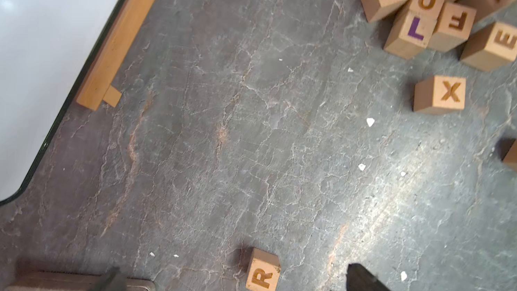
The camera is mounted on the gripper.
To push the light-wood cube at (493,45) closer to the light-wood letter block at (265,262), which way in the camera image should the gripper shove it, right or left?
left
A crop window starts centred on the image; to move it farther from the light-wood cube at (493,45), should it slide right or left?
left
